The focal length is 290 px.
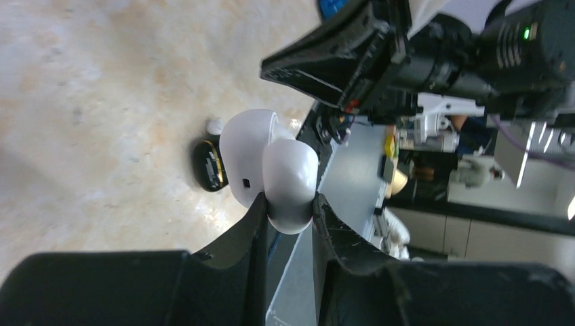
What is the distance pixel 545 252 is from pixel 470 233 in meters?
0.83

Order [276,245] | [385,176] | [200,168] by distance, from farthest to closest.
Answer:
[385,176] > [276,245] > [200,168]

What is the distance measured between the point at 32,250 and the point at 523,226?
4.62 m

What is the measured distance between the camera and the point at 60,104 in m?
0.19

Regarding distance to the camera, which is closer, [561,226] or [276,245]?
[276,245]

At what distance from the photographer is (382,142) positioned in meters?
0.91

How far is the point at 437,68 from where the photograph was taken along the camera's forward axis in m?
0.23

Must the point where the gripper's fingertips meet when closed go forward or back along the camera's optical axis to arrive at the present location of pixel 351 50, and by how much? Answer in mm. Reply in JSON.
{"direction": "forward", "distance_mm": 75}

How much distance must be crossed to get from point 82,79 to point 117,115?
32 mm

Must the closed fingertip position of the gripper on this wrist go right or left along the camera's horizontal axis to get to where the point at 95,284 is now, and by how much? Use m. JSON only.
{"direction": "left", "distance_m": 0.021}

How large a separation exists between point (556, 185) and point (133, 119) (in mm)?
5157

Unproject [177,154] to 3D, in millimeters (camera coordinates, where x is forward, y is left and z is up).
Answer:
(270, 106, 8)

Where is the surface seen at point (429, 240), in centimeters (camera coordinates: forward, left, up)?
(424.8, -200.1, -112.1)

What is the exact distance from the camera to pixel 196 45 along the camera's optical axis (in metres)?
0.28

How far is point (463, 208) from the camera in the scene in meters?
3.89

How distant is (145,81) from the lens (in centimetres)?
23.5

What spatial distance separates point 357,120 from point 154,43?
522 millimetres

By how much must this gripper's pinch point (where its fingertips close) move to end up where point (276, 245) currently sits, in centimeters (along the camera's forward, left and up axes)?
(28.1, 2.3, -10.2)

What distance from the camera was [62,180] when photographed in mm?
192

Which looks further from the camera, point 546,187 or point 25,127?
point 546,187

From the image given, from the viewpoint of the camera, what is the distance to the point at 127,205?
0.23 meters

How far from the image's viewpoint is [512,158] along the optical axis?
989 mm

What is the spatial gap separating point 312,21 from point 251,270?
46.5 centimetres

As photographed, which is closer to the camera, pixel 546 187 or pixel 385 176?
pixel 385 176

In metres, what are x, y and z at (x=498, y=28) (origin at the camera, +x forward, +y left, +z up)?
(0.198, -0.141, 0.092)

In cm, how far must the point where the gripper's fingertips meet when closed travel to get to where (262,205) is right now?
2.7

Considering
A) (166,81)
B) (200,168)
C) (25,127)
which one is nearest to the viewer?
(25,127)
